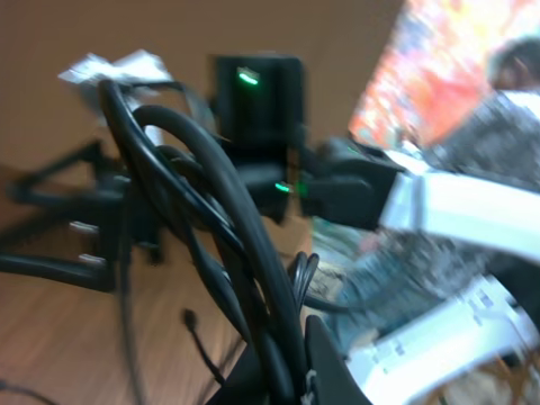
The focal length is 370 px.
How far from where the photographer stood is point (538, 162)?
2.982ft

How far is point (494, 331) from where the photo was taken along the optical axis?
0.345 metres

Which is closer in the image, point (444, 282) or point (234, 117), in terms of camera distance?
point (234, 117)

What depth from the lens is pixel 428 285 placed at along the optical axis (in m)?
1.059

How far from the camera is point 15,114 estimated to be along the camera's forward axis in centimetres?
84.3

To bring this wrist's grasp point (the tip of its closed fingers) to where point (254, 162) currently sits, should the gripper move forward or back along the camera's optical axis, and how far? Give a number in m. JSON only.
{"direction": "forward", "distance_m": 0.189}

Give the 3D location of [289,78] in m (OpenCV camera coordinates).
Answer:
(0.015, -0.090, 0.264)

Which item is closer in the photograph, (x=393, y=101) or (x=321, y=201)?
(x=321, y=201)

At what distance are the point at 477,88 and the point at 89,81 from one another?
235.2 cm

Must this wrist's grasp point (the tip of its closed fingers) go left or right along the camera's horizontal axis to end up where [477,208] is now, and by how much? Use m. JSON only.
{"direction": "right", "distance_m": 0.170}

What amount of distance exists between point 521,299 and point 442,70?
2.061 m

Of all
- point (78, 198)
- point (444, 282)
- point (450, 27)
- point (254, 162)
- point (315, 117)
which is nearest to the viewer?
point (78, 198)

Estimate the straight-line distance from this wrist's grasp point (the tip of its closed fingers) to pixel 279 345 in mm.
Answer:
25

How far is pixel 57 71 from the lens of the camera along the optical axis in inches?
31.78

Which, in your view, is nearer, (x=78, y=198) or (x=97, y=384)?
(x=78, y=198)

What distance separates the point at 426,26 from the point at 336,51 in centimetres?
154.0

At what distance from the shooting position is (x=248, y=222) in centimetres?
7.1

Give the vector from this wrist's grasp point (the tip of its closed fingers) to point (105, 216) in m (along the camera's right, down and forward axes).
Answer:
(-0.097, -0.026, 0.115)

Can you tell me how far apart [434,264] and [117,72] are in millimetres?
1040

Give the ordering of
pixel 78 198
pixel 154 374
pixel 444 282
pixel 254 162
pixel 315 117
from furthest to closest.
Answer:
pixel 444 282 → pixel 315 117 → pixel 154 374 → pixel 254 162 → pixel 78 198

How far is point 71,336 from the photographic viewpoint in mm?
538

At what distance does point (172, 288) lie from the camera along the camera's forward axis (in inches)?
27.52

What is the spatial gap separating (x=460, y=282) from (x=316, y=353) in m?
1.157

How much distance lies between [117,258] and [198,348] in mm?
427

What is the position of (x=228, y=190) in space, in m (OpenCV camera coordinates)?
(-0.008, -0.002, 0.073)

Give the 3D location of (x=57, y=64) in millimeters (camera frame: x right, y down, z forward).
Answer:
(-450, -294, 802)

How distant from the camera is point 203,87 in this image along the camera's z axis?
81.5cm
